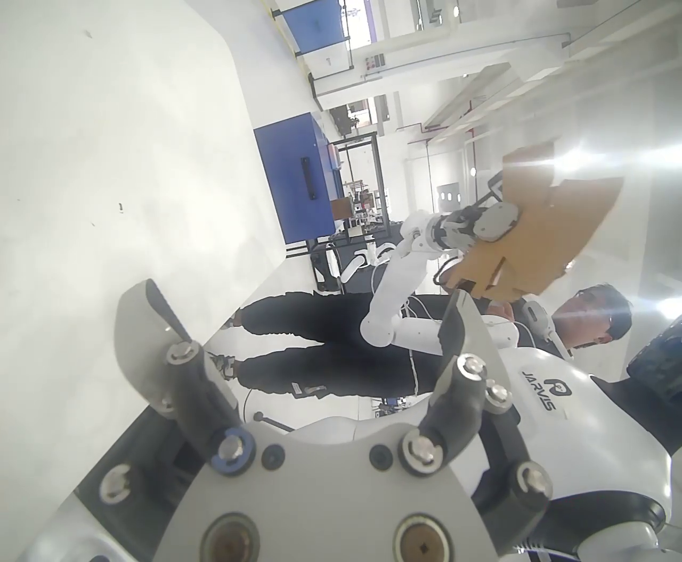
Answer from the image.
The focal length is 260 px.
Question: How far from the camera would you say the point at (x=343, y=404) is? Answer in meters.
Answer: 3.745 m

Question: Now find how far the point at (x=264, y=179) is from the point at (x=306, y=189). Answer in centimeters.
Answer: 18.3 cm

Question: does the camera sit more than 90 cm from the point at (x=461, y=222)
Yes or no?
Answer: No

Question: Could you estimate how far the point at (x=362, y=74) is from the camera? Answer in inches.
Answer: 197.8 in

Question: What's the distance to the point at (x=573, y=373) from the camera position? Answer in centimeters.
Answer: 37.8 cm

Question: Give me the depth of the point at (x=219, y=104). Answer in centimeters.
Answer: 54.3 cm

